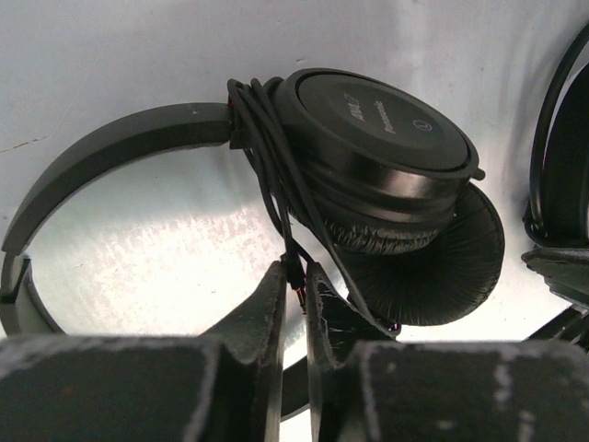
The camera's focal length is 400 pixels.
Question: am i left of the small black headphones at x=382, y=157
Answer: yes

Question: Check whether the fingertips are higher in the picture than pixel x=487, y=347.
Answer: yes

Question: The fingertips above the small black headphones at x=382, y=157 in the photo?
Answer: no

